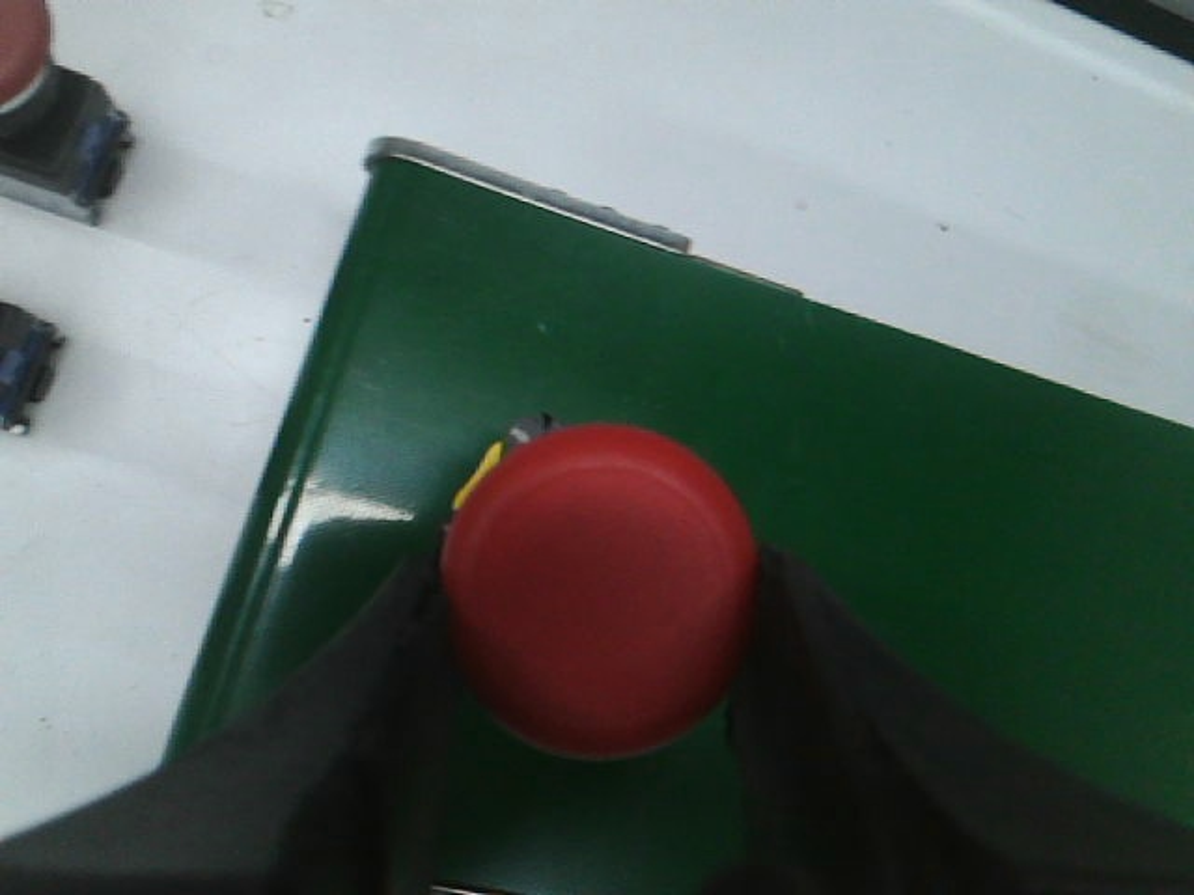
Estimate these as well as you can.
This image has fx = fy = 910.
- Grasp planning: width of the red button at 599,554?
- 39 millimeters.
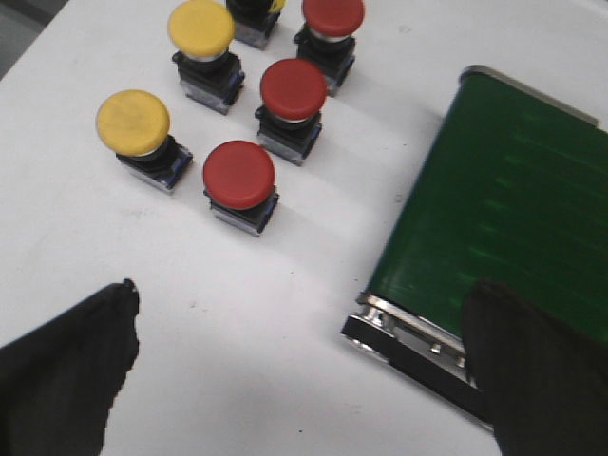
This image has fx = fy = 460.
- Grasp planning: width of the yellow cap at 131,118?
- 37 millimeters.
